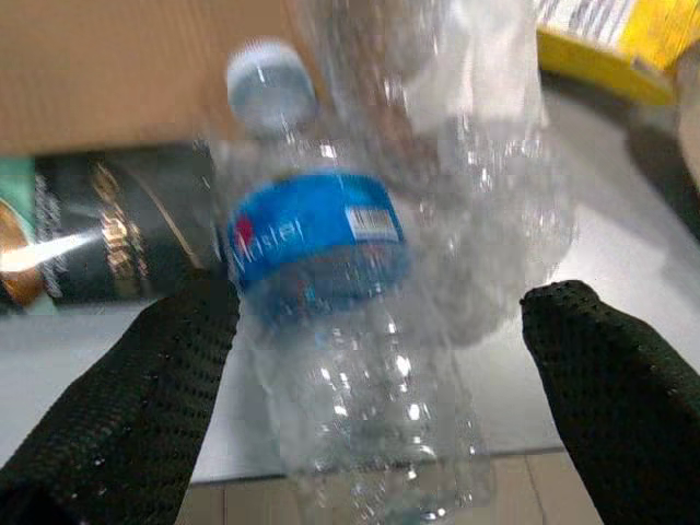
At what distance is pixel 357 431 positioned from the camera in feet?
0.359

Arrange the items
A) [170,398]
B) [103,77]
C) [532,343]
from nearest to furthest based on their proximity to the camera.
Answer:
1. [170,398]
2. [532,343]
3. [103,77]

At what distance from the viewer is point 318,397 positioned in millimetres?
112

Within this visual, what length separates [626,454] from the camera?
0.066m

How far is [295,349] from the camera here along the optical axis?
0.375ft

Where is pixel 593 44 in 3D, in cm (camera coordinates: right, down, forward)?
(9.9, -8.5, 17.4)

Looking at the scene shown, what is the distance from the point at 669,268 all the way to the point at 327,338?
0.141 meters

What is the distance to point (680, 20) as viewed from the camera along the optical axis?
18.6 centimetres

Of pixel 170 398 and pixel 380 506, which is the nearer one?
pixel 170 398

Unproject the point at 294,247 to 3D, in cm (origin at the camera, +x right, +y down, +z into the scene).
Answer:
(-1.3, -0.3, 11.4)

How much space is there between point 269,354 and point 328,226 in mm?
38

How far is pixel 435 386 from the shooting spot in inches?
4.60

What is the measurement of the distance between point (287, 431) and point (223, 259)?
0.049 meters

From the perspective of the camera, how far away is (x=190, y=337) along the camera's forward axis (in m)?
0.072

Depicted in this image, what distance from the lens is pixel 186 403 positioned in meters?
0.070

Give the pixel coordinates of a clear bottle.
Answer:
(339, 327)

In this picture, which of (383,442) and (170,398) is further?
(383,442)
